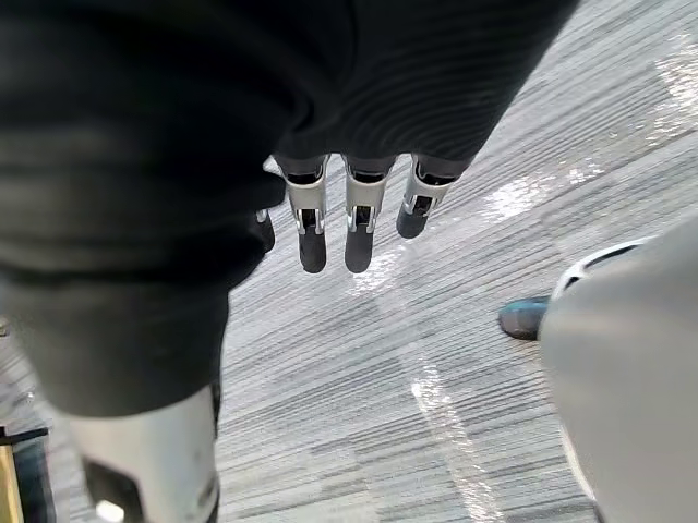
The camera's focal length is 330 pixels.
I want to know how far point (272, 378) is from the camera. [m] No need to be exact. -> I'd say 0.70 m.
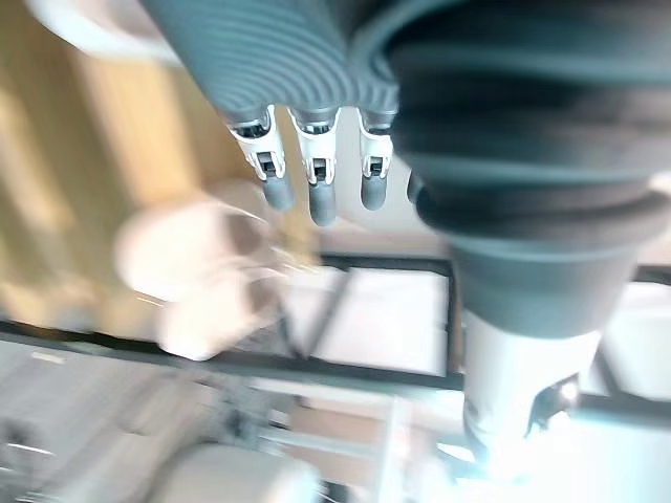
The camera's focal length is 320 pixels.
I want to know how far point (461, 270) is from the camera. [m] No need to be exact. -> I'd say 0.06 m.
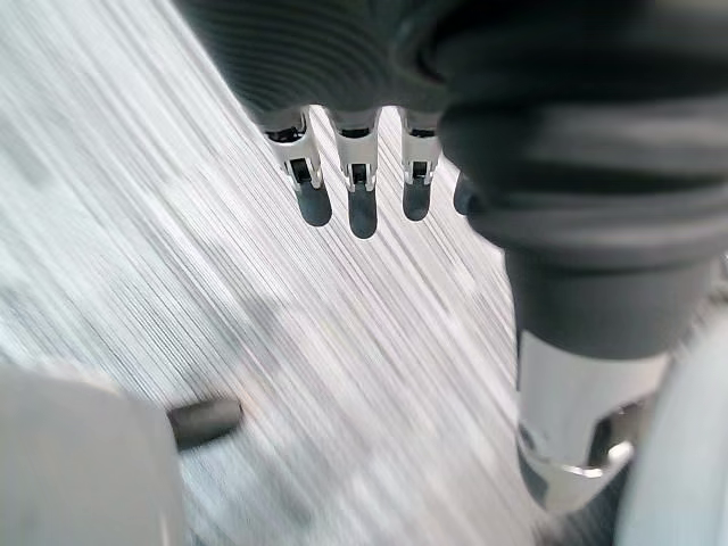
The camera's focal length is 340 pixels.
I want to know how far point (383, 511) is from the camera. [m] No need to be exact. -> I'd say 0.56 m.
